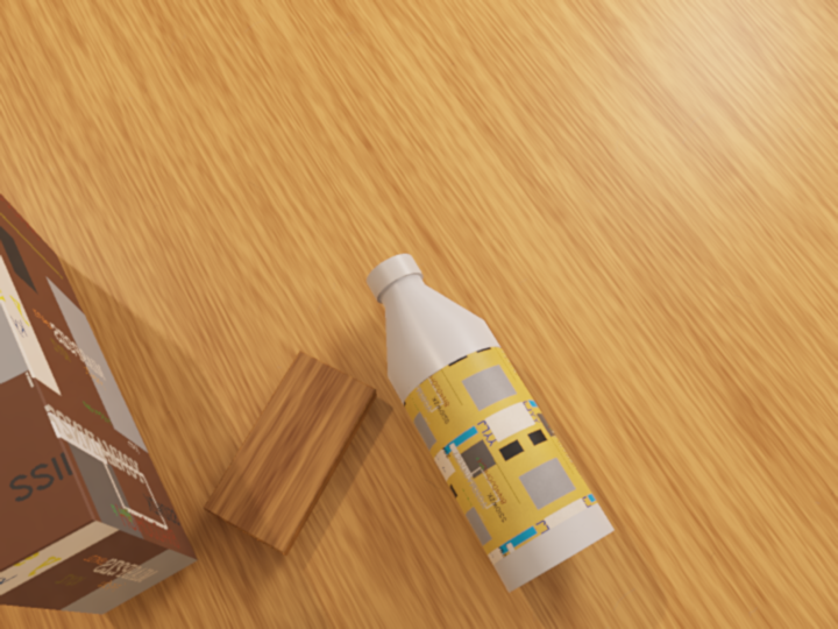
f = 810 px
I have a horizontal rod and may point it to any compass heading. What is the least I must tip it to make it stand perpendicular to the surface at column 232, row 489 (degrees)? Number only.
90
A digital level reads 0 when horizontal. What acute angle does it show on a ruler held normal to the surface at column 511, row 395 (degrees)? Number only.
57
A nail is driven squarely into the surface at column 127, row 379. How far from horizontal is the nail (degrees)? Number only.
90
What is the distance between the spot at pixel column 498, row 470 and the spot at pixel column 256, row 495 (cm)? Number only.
13
